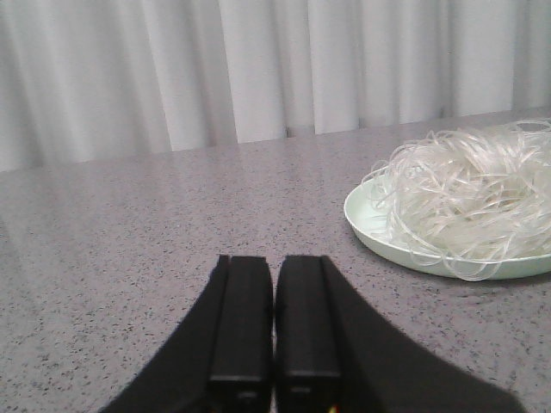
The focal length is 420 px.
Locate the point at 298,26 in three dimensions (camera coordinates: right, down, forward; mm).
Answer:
(35, -255, 671)

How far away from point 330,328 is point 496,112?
0.710 meters

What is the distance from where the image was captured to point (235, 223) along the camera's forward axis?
407 millimetres

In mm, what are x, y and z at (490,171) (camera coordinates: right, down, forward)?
(146, -11, 291)

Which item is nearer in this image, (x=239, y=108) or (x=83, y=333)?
(x=83, y=333)

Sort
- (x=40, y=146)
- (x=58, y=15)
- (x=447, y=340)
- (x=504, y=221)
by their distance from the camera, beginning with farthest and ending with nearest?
(x=40, y=146), (x=58, y=15), (x=504, y=221), (x=447, y=340)

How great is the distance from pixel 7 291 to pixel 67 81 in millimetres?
457

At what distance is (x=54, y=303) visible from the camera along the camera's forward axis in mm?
313

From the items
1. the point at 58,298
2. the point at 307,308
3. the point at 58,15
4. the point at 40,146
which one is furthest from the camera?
the point at 40,146

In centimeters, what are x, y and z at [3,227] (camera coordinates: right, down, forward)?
(-30.7, 4.5, 47.9)

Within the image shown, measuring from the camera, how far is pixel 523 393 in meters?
0.190

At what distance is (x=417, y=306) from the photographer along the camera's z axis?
256mm

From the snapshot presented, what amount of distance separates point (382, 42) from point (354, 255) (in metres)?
0.460

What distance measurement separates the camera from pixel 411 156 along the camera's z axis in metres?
0.323

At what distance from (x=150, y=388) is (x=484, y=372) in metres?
0.192

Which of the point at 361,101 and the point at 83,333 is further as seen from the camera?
the point at 361,101

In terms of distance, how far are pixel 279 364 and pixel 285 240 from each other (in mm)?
280

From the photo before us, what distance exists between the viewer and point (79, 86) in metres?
0.700

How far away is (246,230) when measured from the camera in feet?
1.277

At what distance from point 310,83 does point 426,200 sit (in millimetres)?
454

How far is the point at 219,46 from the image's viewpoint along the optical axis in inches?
27.12

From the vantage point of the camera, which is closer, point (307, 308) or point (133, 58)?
point (307, 308)

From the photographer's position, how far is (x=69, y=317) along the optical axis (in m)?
0.294
